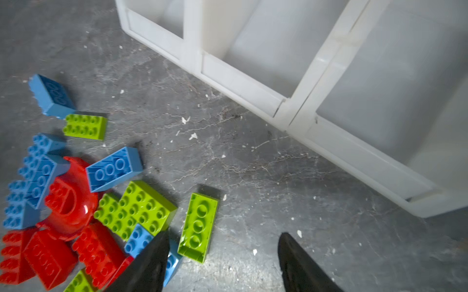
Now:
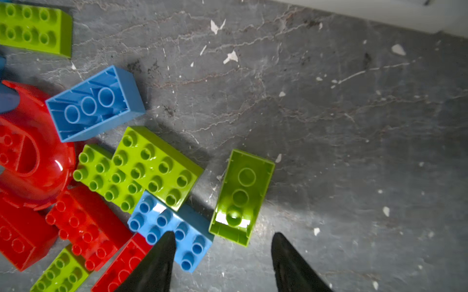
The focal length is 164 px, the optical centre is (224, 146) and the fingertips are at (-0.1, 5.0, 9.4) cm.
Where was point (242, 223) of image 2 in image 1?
[200, 246]
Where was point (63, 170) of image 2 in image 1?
[88, 211]
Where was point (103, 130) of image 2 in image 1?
[116, 183]
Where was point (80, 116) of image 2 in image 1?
[104, 176]
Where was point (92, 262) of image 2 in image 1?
[97, 280]
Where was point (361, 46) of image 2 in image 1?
[265, 127]
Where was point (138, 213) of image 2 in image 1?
[131, 239]
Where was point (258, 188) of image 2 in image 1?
[209, 218]
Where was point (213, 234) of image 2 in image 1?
[181, 255]
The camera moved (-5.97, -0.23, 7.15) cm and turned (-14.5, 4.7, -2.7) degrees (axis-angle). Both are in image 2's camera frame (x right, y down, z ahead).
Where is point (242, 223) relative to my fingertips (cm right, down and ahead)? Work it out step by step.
Match in image 1: (200, 246)
Lens distortion: small
Corrected for the turn = (200, 246) rotated by (14.5, -4.7, 2.7) degrees = (186, 195)
Disparity in x = 186 - 242 = -56 px
Pixels from centre = 186 - 224 = -38 px
Depth = (focal length * move right - pixels from centre * move ahead) / disparity = (164 * (-5.97) - (-38) * 7.15) / (-56) = (-979.08 - (-271.7)) / (-56) = -707.38 / (-56) = 12.6 cm
Right of the camera ≈ 1.4 cm
Down from the camera ≈ 5.6 cm
From the fingertips = (right, down, depth) - fingertips = (1.4, 5.6, 12.6) - (-0.1, 5.0, 9.4) = (1.5, 0.6, 3.2) cm
Is that point where the fingertips would close? no
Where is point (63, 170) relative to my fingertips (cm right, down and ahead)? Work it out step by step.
Match in image 1: (88, 211)
Lens distortion: small
Corrected for the turn = (88, 211) rotated by (14.5, -4.7, 2.7) degrees = (71, 163)
Disparity in x = 71 - 63 = 8 px, too small to triangulate
Depth ≈ 14.8 cm
Right of the camera = (x - centre x) * depth / focal length = (63 - 224) * 14.8 / 164 = -14.5 cm
Down from the camera = (y - centre y) * depth / focal length = (170 - 146) * 14.8 / 164 = 2.2 cm
From the fingertips = (right, down, depth) - fingertips = (-14.5, 2.2, 14.8) - (-0.1, 5.0, 9.4) = (-14.4, -2.8, 5.4) cm
Is that point where the fingertips would close? no
